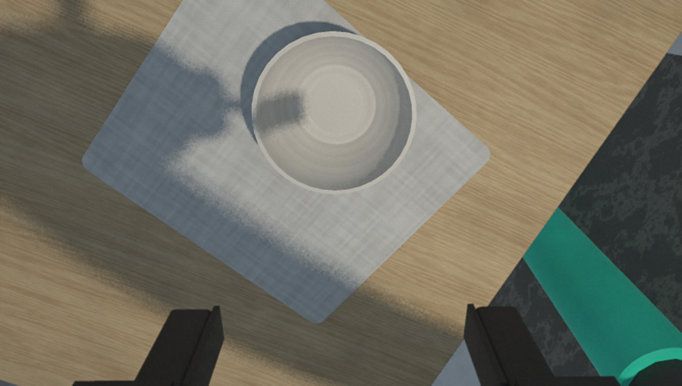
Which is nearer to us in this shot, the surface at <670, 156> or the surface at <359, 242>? The surface at <359, 242>
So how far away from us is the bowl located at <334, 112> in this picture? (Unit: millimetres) 357 millimeters
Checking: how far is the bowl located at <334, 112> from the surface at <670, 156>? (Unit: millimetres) 603 millimeters
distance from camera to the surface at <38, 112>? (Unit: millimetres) 368 millimeters
